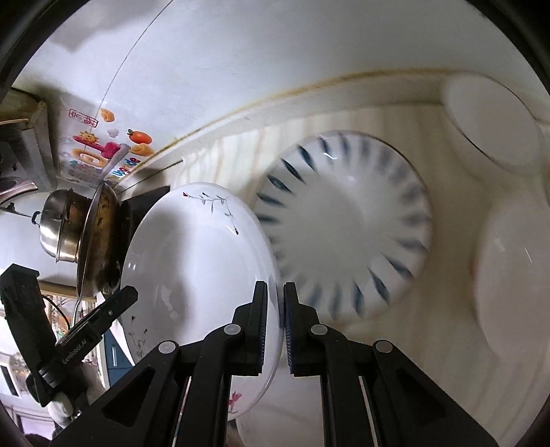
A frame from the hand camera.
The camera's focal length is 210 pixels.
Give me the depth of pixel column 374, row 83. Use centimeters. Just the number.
17.0
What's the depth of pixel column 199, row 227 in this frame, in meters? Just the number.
0.179
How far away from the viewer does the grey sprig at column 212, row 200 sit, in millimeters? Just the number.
159
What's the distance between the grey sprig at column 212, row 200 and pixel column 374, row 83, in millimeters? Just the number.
209
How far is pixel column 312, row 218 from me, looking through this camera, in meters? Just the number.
0.219
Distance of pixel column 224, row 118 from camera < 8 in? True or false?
false
